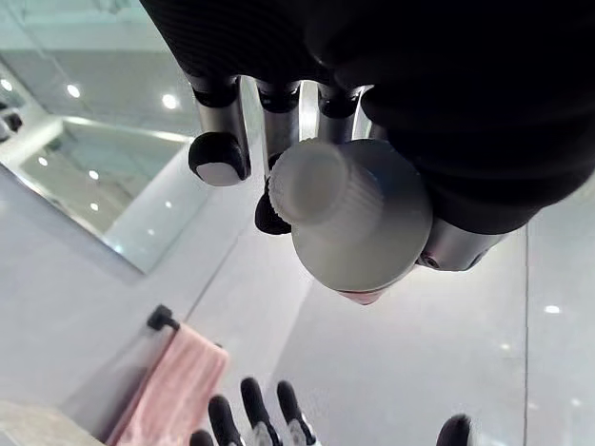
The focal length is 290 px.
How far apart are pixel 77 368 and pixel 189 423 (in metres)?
0.32

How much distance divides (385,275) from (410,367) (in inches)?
39.30

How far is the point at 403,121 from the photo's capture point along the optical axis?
0.07 metres

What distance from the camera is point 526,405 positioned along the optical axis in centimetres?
78.1

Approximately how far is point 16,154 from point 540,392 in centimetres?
131.0

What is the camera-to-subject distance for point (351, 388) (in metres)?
0.93

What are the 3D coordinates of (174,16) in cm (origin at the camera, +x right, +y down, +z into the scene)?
(-2.6, -4.5, 6.4)

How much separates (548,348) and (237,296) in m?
0.95

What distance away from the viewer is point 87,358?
1.869ft

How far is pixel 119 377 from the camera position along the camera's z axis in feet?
2.04

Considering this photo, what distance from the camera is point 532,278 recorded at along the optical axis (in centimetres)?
92.9

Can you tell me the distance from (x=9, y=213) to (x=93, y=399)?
39.3cm

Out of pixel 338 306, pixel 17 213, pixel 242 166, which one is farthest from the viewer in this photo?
pixel 338 306

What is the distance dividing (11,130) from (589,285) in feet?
4.79

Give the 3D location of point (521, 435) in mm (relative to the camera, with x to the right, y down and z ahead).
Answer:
(617, 585, 755)

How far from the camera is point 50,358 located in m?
0.52

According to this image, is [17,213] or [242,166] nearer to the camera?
[242,166]

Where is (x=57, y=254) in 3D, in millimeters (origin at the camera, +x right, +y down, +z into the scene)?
(-421, 56, 520)

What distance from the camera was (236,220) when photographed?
906mm

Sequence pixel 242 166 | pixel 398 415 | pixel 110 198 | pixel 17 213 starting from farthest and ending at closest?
pixel 398 415, pixel 110 198, pixel 17 213, pixel 242 166

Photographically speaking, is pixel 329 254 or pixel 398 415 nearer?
pixel 329 254

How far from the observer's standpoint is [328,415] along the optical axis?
3.007 feet

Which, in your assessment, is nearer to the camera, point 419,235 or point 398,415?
point 419,235
